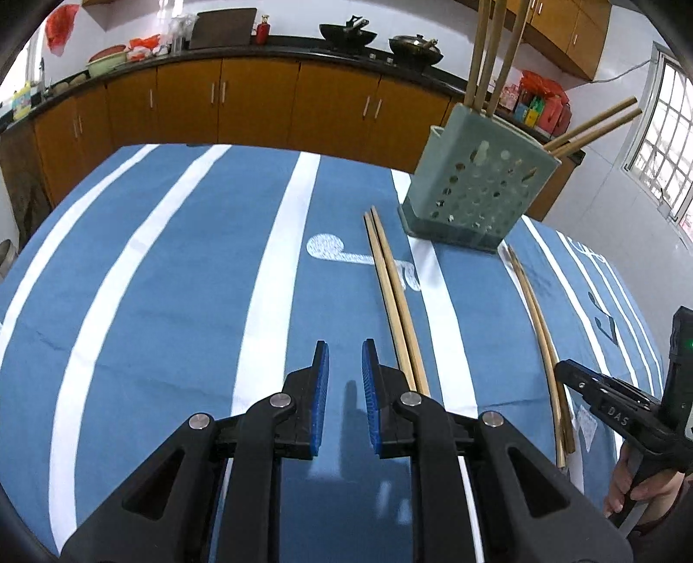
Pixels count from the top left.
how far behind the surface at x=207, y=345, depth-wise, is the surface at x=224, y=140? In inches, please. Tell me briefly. Just about 39.9 inches.
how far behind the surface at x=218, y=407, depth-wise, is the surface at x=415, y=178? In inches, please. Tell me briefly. Just about 5.2 inches.
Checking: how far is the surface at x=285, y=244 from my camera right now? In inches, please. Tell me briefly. 8.6 inches.
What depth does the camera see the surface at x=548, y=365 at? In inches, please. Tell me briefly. Around 7.5 inches.
